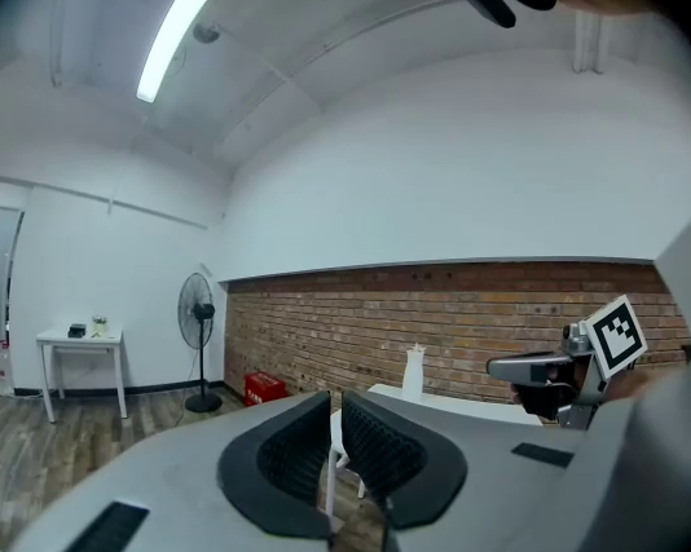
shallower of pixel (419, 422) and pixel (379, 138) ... pixel (419, 422)
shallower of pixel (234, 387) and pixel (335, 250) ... pixel (335, 250)
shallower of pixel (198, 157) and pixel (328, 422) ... pixel (328, 422)
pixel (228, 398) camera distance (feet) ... 5.8
